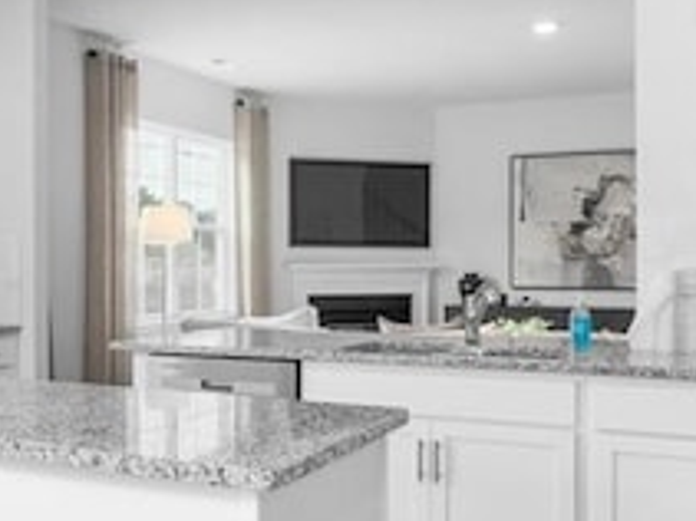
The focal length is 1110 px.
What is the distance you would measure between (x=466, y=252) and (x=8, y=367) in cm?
556

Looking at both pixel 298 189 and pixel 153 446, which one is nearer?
pixel 153 446

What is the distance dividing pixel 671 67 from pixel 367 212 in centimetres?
587

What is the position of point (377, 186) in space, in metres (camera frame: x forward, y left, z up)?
(9.69, -0.21, 0.61)

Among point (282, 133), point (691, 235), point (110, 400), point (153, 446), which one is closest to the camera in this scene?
point (153, 446)

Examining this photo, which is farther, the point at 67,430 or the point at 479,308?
the point at 479,308

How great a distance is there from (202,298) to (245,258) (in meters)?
0.47

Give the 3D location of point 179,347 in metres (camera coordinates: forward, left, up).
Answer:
(3.80, 0.58, -0.30)

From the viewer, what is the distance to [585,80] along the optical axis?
8954 millimetres

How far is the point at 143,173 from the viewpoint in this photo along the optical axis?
7601mm

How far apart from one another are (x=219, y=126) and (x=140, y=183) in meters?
1.12

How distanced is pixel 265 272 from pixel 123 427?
6.99 m

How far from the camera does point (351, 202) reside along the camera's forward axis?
958 cm

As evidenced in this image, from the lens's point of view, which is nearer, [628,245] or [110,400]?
[110,400]

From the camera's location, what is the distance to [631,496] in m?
3.26

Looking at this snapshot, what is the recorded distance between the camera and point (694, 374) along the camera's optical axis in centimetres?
315

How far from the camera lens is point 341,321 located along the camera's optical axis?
941 cm

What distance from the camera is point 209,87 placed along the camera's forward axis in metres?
8.33

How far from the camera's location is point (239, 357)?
12.2 feet

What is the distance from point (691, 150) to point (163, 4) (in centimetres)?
324

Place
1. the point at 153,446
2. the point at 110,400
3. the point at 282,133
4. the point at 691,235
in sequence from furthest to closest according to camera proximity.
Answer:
the point at 282,133, the point at 691,235, the point at 110,400, the point at 153,446

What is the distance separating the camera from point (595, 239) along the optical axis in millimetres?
9532

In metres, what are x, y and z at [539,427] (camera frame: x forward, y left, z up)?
(3.36, -0.54, -0.49)
